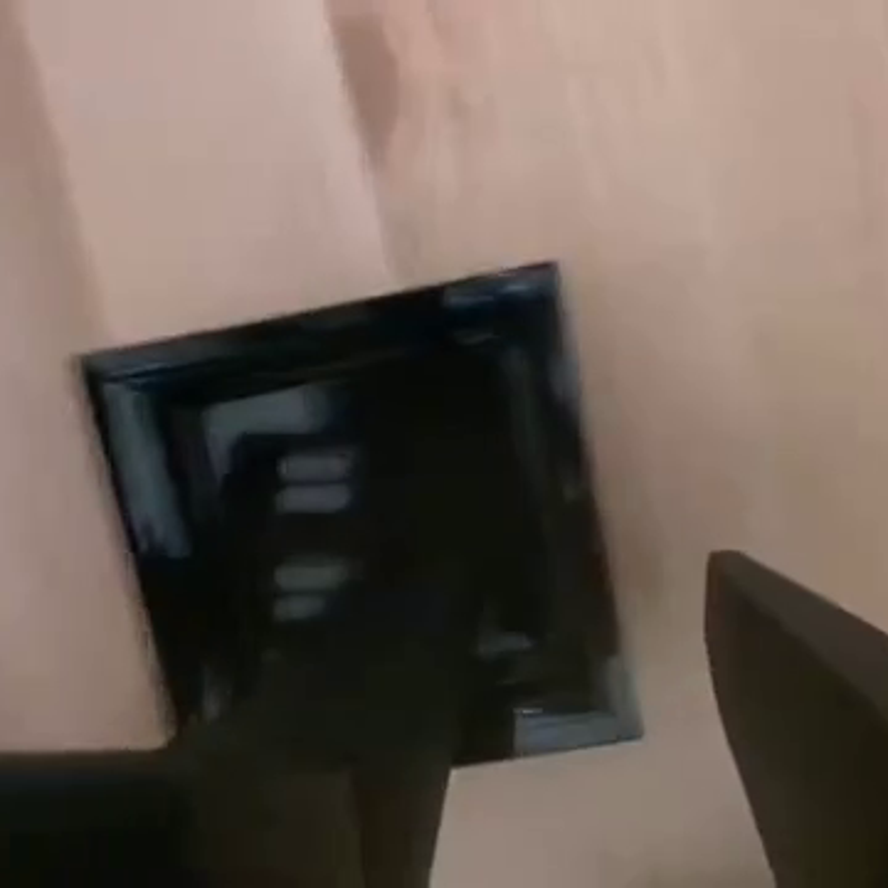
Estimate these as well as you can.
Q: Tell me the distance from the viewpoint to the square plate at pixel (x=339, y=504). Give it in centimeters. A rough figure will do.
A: 11 centimetres.
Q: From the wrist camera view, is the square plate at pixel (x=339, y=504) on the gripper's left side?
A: yes
